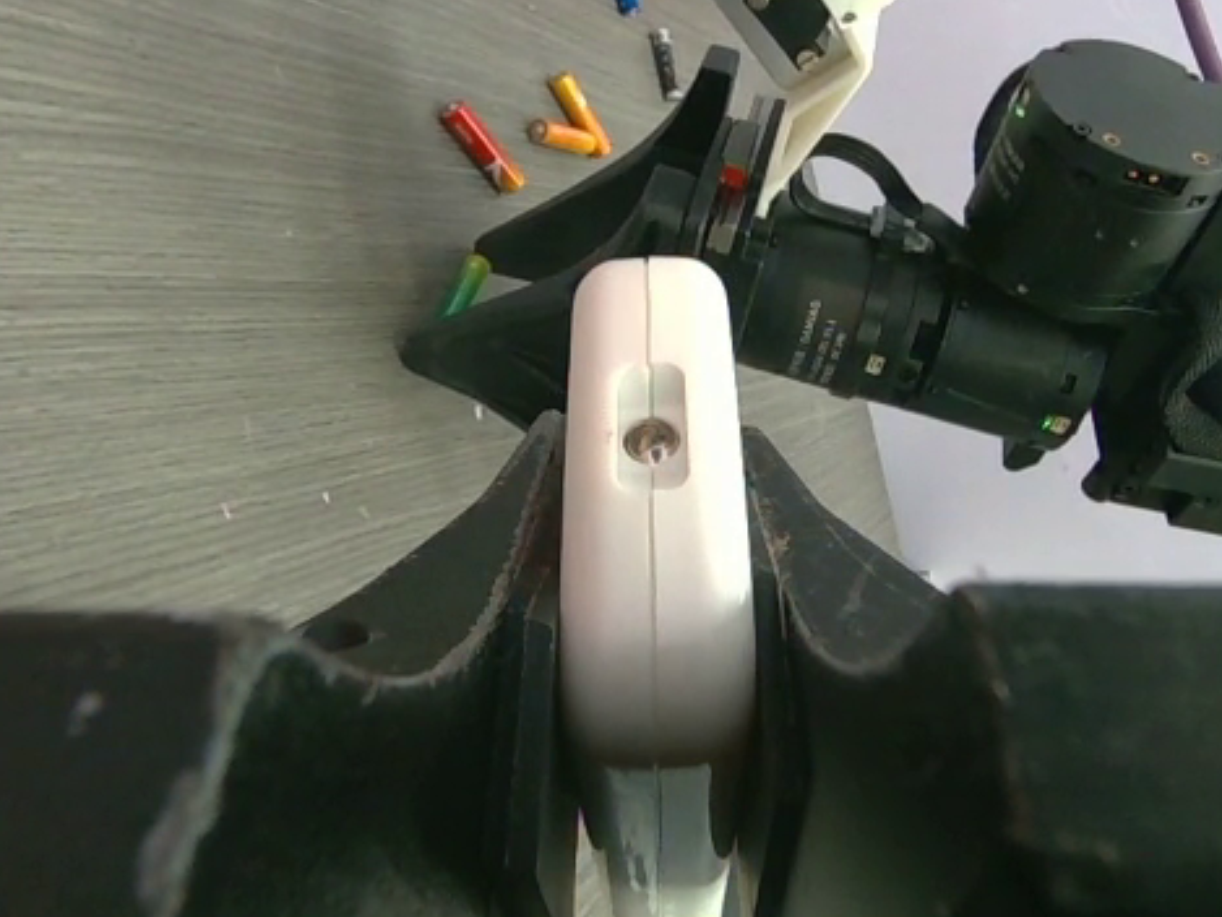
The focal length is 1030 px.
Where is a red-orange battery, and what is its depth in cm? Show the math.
Location: (457, 115)
Endpoints: (448, 104), (516, 189)
Size in the image = √((516 - 448)² + (189 - 104)²) = 109 px
Actual size ≈ 4.3 cm
Distance = focal length × actual size / size in the image = 1030 × 4.3 / 109 = 40.6 cm
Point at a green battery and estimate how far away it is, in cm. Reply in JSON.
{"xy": [475, 269], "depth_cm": 37.0}
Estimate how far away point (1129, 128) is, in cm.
24.2
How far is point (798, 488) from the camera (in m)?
0.12
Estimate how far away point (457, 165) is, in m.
0.39
